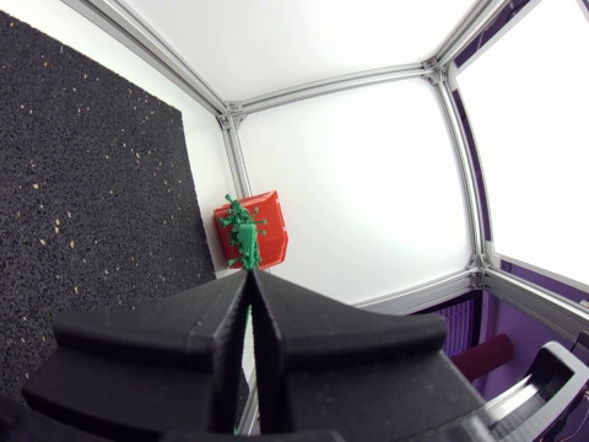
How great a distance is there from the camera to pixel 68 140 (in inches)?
7.11

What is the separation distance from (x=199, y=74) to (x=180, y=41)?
144 millimetres

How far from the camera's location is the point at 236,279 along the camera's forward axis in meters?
0.090

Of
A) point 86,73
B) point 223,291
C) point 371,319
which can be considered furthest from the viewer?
point 86,73

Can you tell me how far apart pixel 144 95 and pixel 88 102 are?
0.458 ft

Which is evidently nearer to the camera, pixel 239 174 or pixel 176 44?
pixel 176 44

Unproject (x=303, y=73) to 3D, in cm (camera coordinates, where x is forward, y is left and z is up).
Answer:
(71.9, -3.9, 42.0)

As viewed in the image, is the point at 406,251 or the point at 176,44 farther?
the point at 406,251

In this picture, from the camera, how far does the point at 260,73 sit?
2.158ft

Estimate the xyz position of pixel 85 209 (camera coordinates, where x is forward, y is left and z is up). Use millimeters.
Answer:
(197, 185, 7)

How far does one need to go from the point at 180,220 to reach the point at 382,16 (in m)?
0.598

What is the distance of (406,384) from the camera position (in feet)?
0.120

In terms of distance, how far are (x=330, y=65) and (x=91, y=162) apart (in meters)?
0.702

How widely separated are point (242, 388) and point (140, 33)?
2.118 ft

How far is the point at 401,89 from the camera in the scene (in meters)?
0.811

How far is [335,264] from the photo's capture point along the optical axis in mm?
877

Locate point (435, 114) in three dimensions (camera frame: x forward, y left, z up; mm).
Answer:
(815, -493, 343)

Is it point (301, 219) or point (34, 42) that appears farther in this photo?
point (301, 219)

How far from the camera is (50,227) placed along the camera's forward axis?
0.153 meters

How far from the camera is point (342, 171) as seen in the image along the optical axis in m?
0.849

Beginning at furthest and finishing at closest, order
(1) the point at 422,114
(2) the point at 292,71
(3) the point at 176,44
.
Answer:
(1) the point at 422,114, (2) the point at 292,71, (3) the point at 176,44

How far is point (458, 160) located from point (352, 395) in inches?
39.23

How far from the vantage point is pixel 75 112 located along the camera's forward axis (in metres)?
0.191
